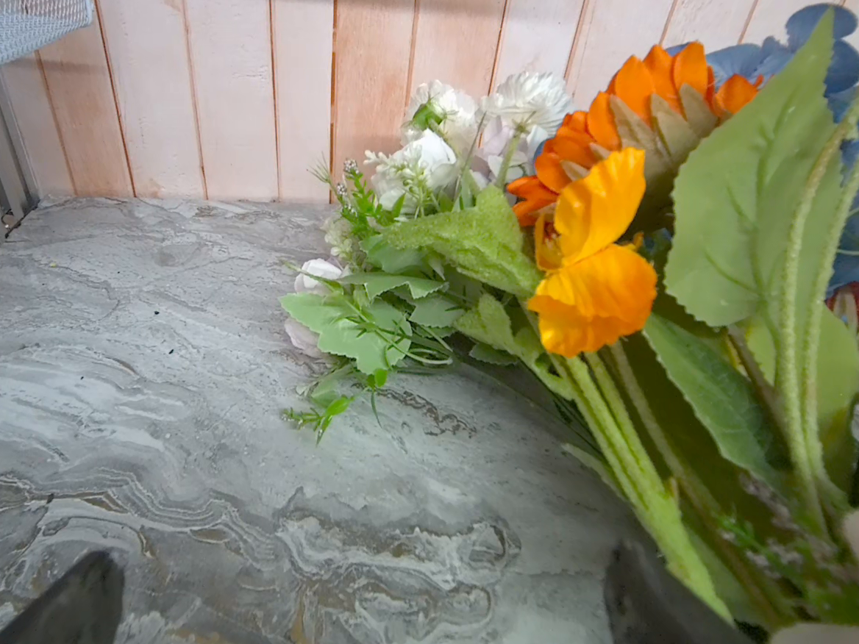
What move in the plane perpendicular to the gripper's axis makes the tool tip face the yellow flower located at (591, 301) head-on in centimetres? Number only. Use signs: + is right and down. [7.2, -1.8]
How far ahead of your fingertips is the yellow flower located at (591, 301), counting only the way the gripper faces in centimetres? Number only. 7.0
